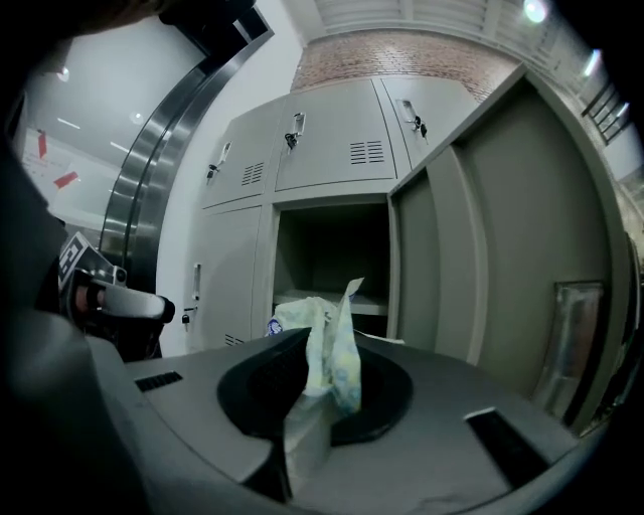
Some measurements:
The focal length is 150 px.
What distance separates the open locker at [332, 252] from the camera? 67.4 cm.
What distance separates point [260, 274] from the camera? 31.0 cm.
What distance separates point [292, 315] from the camera? 13.5 cm.
What distance separates point [284, 264] from the camera? 43.5 cm.
What distance separates point [242, 334] from the camera? 30.6 cm.
What distance separates point [363, 195] from the camera? 27.2 cm.
How far away from the viewer does point [271, 151] sit? 35.4 cm.
